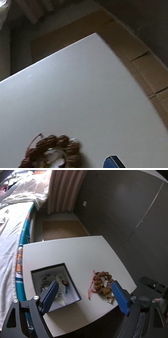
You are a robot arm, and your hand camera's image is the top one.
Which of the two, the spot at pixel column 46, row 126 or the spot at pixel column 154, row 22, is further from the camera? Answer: Of the two, the spot at pixel column 46, row 126 and the spot at pixel column 154, row 22, the farther is the spot at pixel column 154, row 22.
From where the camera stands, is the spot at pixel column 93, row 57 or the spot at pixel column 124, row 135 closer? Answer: Of the two, the spot at pixel column 93, row 57 and the spot at pixel column 124, row 135, the one nearest the camera is the spot at pixel column 124, row 135.
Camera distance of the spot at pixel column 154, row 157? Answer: Relative to the camera, the spot at pixel column 154, row 157 sits at a depth of 7.9 inches.
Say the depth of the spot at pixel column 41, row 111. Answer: The range from the camera to the spot at pixel column 41, row 111 is 12.1 inches.
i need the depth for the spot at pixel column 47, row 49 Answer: The spot at pixel column 47, row 49 sits 49.8 inches from the camera.
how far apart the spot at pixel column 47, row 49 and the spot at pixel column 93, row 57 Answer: The straight-line distance between the spot at pixel column 47, row 49 and the spot at pixel column 93, row 57 is 38.1 inches.
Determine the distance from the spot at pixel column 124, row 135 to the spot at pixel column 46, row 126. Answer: Between the spot at pixel column 124, row 135 and the spot at pixel column 46, row 126, the distance is 5.0 inches.
